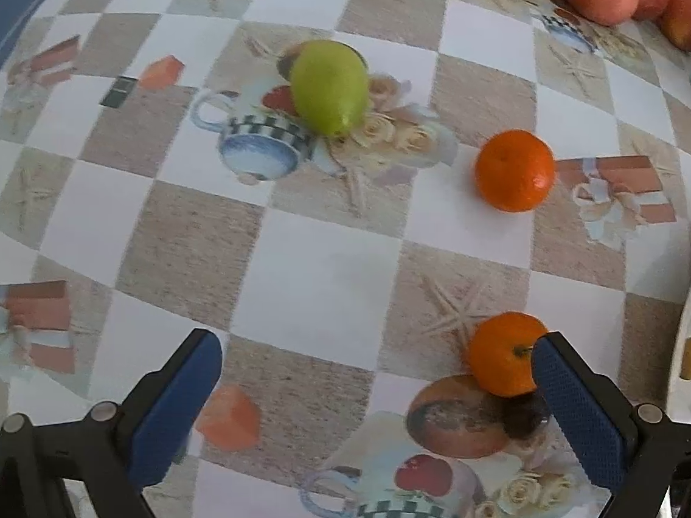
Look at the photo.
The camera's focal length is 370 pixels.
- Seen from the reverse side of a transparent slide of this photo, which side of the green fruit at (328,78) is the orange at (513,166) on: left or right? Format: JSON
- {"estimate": "left"}
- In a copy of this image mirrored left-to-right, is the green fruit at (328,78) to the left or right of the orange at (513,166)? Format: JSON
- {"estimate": "right"}
